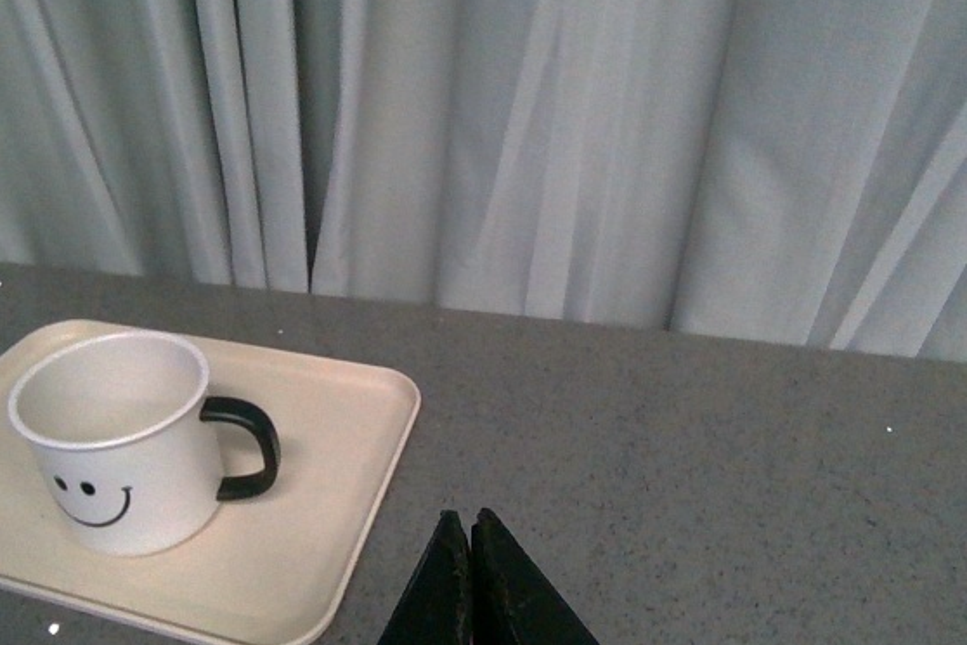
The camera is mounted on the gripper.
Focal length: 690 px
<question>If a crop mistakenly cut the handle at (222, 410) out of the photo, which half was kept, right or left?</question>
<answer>right</answer>
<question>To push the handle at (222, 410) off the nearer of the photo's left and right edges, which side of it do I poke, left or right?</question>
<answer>right</answer>
